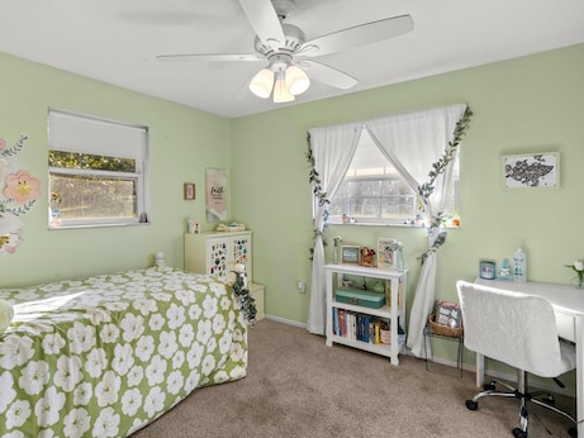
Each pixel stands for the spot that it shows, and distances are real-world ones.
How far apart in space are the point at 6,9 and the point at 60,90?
881mm

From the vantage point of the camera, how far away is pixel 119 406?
74.7 inches

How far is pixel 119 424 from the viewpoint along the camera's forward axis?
1.89 metres

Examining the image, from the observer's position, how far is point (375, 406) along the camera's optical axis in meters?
2.39

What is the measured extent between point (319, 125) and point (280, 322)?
2262 mm

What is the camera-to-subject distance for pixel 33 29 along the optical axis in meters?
1.89

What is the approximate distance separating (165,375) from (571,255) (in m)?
2.94

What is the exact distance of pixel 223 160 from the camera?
4.13 meters

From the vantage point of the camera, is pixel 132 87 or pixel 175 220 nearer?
pixel 132 87

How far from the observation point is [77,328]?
1743 mm

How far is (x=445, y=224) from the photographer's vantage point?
303cm

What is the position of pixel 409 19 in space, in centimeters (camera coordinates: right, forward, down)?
(50, 146, -87)

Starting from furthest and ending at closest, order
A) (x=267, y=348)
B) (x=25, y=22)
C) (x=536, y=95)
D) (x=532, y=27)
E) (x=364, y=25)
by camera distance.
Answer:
(x=267, y=348) > (x=536, y=95) > (x=532, y=27) > (x=25, y=22) > (x=364, y=25)

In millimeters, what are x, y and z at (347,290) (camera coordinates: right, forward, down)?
(511, 3333, 677)

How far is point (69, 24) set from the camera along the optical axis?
1862 mm

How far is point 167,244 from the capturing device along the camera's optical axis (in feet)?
11.3

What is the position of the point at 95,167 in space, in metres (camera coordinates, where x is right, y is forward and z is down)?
(-1.80, 2.85, -0.47)

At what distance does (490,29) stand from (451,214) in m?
1.43

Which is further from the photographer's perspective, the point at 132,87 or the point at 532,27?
the point at 132,87

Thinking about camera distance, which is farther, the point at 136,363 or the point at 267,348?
the point at 267,348

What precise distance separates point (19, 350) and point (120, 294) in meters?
0.75

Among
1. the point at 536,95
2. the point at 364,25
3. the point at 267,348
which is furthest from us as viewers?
the point at 267,348

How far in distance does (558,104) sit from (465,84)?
63cm
